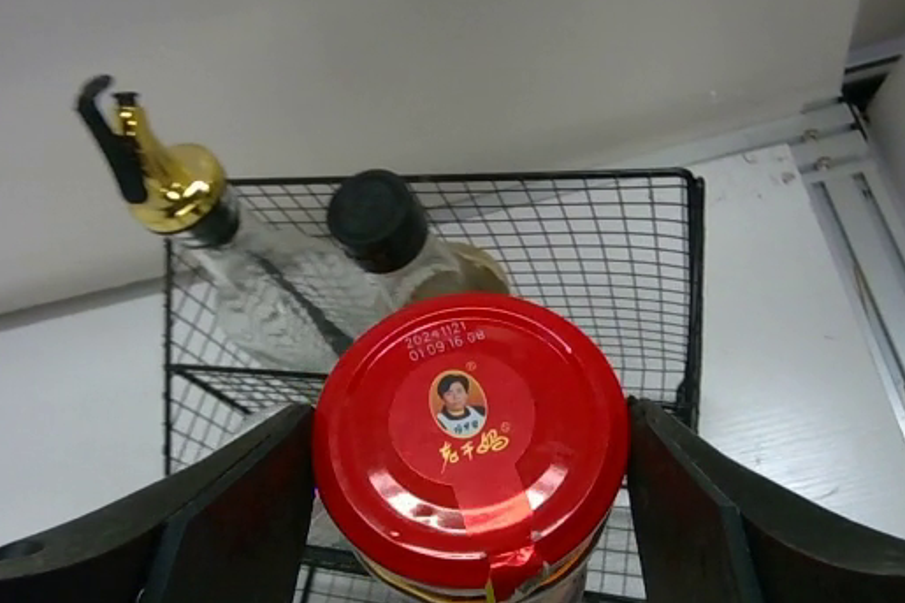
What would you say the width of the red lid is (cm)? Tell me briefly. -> Probably around 5.9 centimeters.
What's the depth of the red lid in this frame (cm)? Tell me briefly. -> Approximately 12.8 centimeters.
